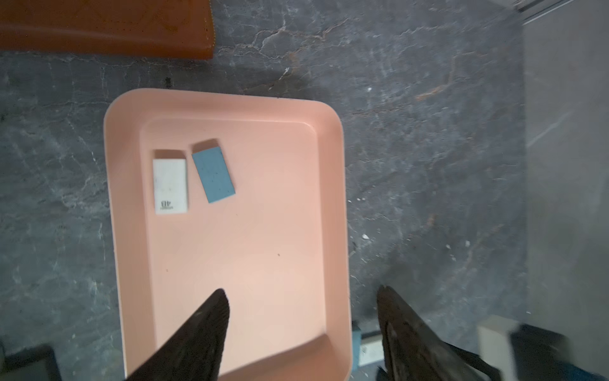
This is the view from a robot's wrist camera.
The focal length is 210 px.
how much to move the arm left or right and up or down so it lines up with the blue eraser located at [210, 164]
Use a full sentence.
The gripper is lined up with the blue eraser located at [210, 164] once it moves 83 mm left and 15 mm up.

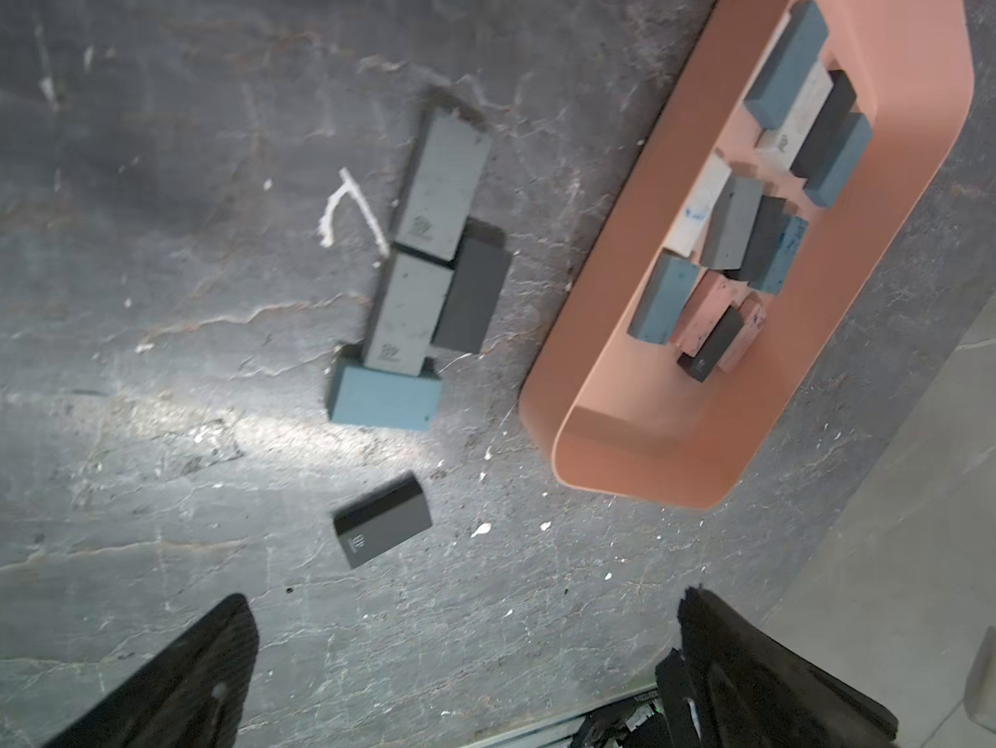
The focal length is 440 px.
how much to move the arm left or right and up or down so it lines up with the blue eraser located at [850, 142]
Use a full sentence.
The gripper is lined up with the blue eraser located at [850, 142] once it moves 221 mm right and 86 mm up.

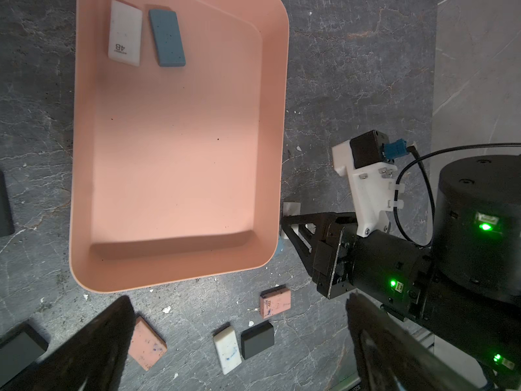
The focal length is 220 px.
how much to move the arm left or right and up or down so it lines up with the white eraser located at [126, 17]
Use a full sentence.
The gripper is lined up with the white eraser located at [126, 17] once it moves 100 mm left and 126 mm up.

